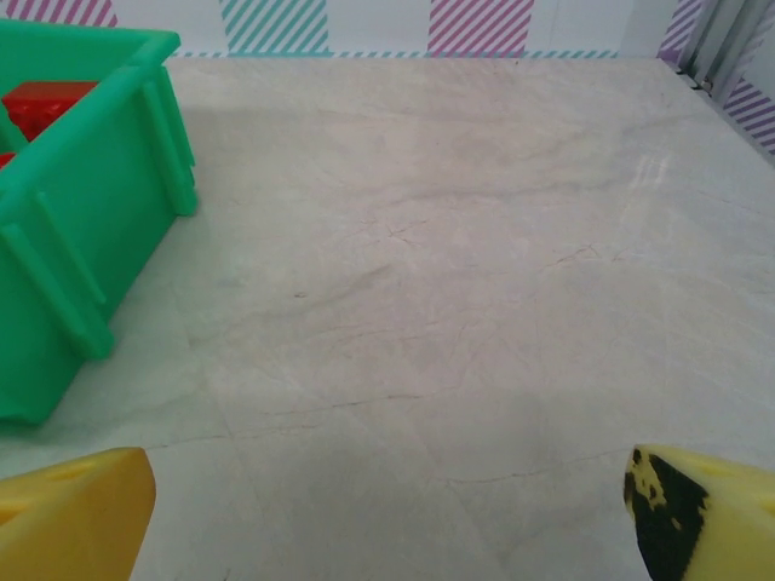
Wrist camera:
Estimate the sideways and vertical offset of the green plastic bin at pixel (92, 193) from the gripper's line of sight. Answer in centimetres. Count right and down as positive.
(-10.8, -2.9)
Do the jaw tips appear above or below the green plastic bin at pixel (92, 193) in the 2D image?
below
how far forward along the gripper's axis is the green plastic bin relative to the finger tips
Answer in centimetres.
10.3
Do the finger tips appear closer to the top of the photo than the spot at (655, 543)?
yes
